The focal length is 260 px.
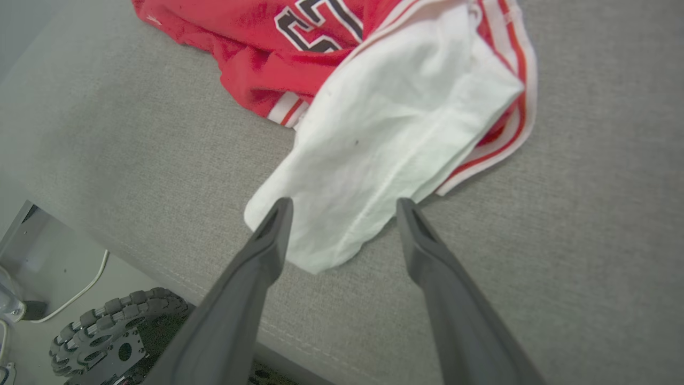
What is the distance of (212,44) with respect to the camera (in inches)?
8.90

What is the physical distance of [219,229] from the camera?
188mm

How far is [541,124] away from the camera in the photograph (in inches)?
6.05

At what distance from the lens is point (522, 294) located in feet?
0.439

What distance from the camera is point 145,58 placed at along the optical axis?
0.262 meters

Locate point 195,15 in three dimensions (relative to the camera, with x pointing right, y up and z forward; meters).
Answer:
(-0.128, 0.154, 0.224)

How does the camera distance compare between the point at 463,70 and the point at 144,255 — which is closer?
the point at 463,70

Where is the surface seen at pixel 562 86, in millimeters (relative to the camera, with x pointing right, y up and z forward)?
(139, 64, 158)

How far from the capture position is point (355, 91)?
0.110m

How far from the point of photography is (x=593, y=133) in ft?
0.480

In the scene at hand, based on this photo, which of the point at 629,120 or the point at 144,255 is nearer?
the point at 629,120

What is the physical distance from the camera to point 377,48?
10.8 centimetres

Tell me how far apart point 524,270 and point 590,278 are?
3.1cm

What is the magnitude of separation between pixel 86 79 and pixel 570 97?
0.454 m

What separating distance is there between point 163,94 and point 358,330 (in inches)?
10.25

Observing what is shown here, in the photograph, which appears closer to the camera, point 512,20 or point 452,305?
point 452,305

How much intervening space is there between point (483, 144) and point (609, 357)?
122 mm

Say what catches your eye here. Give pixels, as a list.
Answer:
- toothed wheel (118,331)
- white cable (72,300)
